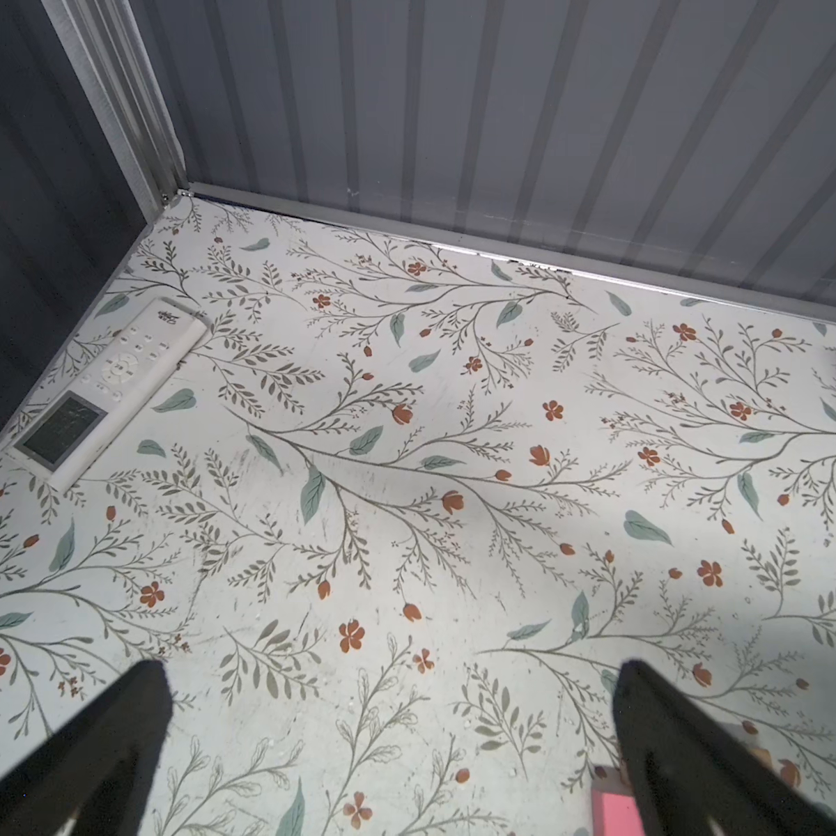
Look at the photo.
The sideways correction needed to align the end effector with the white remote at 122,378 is 19.9 cm left.
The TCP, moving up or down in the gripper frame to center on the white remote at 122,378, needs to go 4.6 cm down.
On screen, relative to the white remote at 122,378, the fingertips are lower.
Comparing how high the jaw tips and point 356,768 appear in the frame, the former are higher.
